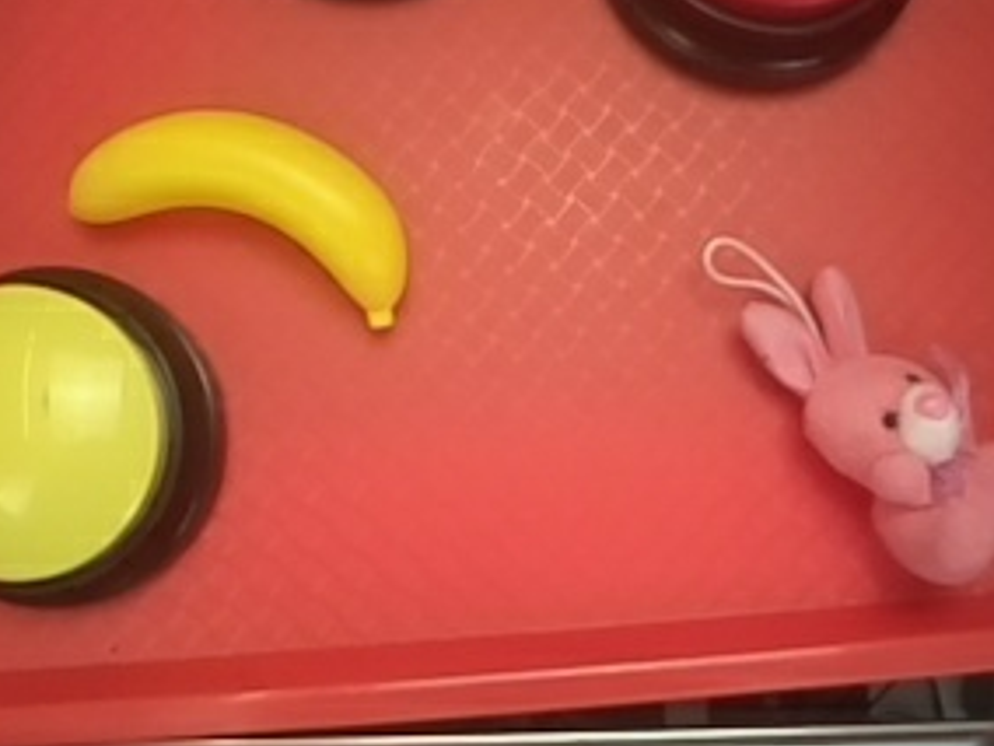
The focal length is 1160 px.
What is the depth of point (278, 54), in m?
0.30
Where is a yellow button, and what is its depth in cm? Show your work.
Pixel: (22, 443)
Edge pixels: (22, 285), (22, 583)
Size in the image = 583 - 285 = 298 px
True size ~ 6.9 cm
Depth = focal length * true size / size in the image = 1160 * 6.9 / 298 = 26.9 cm
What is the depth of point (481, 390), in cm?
29.6
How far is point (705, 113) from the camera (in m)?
0.30
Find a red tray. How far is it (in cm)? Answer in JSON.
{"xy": [526, 499], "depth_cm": 29.5}
